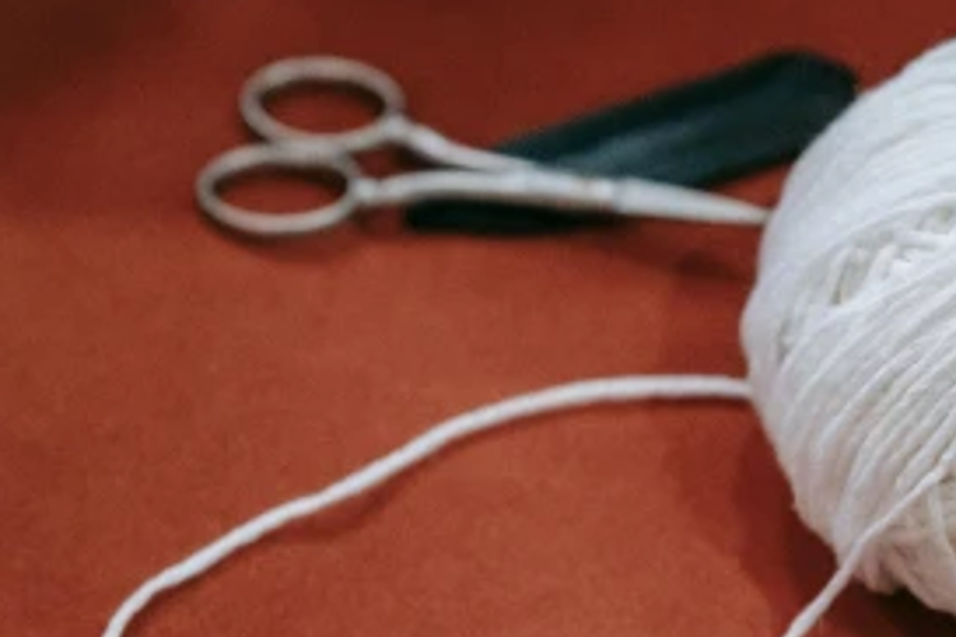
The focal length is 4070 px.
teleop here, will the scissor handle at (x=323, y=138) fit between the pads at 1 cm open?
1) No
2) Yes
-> 1)
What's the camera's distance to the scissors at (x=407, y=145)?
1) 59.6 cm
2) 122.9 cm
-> 1)
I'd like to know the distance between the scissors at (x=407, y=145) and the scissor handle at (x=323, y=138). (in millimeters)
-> 13 mm.
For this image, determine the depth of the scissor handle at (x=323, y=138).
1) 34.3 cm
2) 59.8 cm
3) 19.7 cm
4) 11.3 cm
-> 2)
